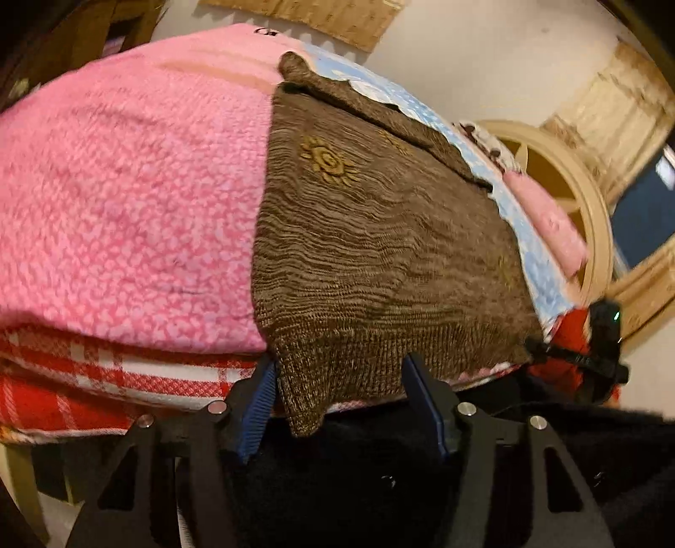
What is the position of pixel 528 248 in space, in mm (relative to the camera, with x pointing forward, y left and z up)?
(512, -470, 103)

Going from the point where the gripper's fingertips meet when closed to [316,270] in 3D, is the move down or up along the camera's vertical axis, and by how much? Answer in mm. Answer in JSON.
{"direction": "up", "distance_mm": 45}

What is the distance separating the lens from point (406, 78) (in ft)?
5.43

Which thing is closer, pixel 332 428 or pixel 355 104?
pixel 332 428

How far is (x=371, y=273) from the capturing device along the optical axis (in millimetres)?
156

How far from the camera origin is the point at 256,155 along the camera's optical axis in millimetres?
147

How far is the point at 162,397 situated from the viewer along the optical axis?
7.9 cm

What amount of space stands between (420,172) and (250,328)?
280 millimetres

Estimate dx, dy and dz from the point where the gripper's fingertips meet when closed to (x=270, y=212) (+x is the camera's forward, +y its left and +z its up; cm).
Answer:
(0.3, 3.7, 7.7)

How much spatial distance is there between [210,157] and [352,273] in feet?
0.36

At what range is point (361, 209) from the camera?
185 mm

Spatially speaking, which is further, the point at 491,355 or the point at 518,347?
the point at 518,347

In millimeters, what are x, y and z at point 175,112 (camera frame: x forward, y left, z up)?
(115, 108, 117)

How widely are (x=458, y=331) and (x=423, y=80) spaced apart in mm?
2483

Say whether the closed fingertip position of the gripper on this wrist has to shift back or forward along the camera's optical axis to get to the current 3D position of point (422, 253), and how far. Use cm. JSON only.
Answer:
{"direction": "forward", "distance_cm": 7.1}

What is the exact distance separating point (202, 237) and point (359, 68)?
0.95 meters

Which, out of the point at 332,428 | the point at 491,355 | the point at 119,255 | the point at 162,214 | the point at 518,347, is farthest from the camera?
the point at 518,347

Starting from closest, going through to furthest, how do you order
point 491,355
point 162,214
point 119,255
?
1. point 119,255
2. point 162,214
3. point 491,355

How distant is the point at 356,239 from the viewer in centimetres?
16.6

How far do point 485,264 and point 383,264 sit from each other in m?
0.18

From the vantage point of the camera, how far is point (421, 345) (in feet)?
0.52

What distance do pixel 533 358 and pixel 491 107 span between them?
263.6cm

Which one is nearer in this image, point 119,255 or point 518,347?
point 119,255

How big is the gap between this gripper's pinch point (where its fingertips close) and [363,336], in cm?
1.7

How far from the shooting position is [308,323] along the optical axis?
0.379 ft

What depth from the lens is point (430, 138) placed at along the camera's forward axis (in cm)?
39.5

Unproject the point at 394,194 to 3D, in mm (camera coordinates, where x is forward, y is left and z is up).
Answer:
(223, -51, 88)
